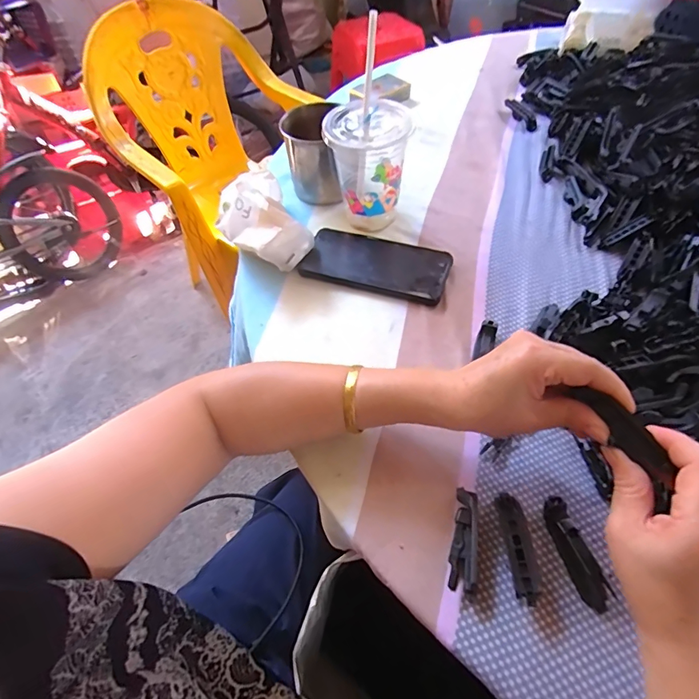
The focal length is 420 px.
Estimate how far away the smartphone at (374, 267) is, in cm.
48.0
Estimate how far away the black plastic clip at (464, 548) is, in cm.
31.3
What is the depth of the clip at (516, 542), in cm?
30.6
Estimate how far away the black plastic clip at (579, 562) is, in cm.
30.4
